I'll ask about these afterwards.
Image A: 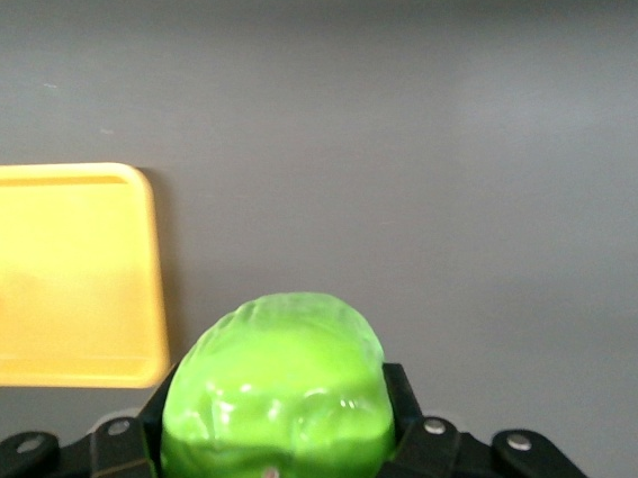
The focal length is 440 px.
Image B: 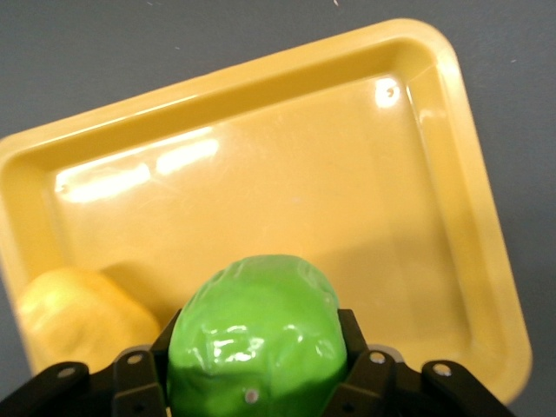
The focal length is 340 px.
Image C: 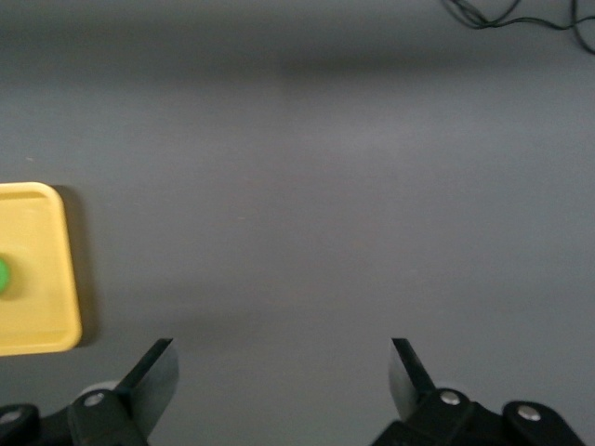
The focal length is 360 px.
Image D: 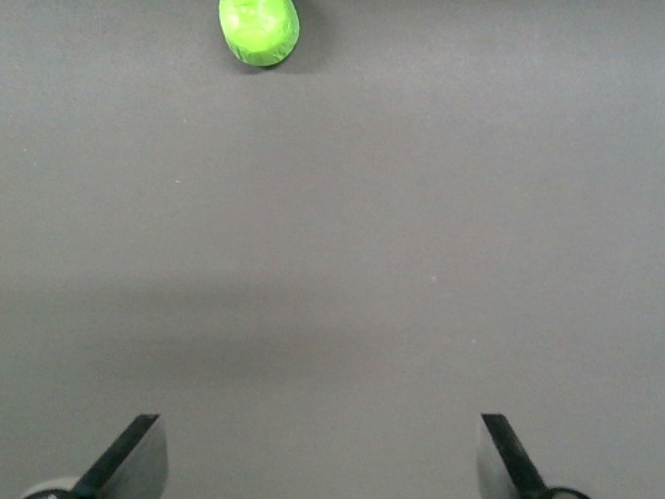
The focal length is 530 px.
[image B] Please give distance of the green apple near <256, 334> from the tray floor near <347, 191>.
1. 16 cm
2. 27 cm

1

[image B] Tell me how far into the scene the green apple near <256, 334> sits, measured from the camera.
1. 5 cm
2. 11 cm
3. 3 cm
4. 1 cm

2

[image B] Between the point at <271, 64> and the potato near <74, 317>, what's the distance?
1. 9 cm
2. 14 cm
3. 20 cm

3

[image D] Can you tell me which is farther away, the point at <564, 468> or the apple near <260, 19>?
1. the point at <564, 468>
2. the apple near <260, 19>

1

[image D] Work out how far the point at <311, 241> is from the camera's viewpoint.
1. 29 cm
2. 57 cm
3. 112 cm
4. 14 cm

2

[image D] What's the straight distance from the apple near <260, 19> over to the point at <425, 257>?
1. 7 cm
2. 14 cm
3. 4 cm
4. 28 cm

4

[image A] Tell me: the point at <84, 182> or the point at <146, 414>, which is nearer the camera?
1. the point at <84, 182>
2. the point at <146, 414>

2

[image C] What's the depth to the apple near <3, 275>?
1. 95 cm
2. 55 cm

2

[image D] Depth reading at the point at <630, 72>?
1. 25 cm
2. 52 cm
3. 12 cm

2

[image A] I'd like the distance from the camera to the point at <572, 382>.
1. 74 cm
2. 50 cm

2

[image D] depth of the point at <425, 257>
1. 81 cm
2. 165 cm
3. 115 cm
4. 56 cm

4

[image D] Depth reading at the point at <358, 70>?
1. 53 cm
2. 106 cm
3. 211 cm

1

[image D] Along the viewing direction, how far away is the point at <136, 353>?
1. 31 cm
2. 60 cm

2

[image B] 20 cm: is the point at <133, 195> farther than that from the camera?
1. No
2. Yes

2

